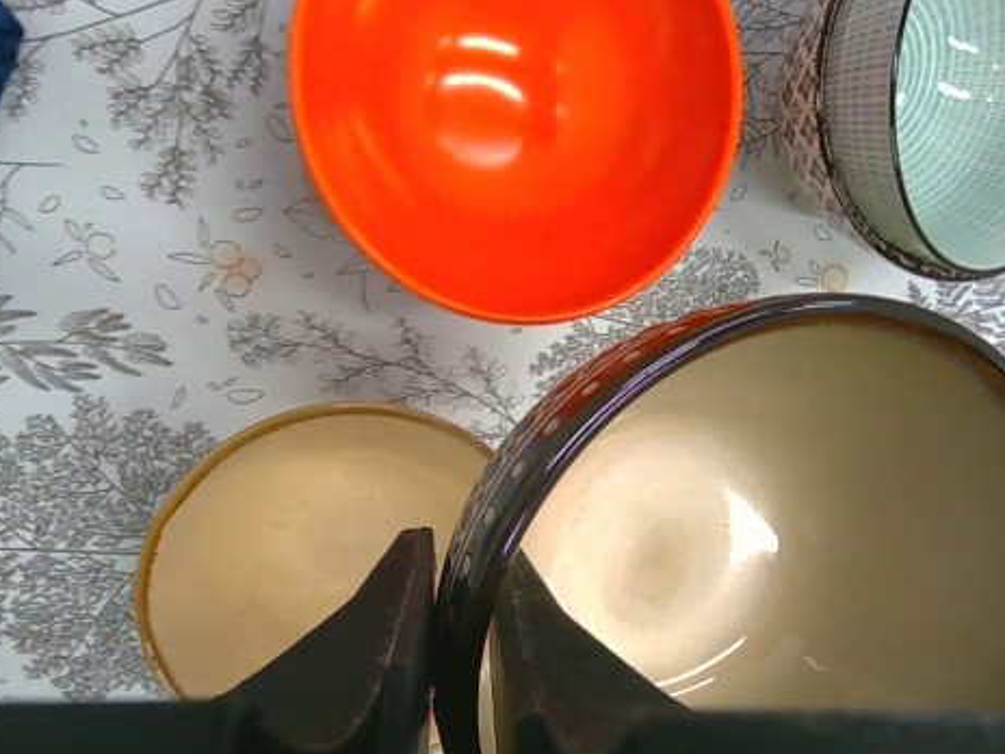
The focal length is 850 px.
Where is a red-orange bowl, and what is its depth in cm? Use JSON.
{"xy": [518, 96], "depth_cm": 22.8}
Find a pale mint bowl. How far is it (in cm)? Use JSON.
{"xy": [980, 48], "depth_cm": 26.4}
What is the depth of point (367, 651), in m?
0.093
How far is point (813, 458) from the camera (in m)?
0.163
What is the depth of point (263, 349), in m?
0.276
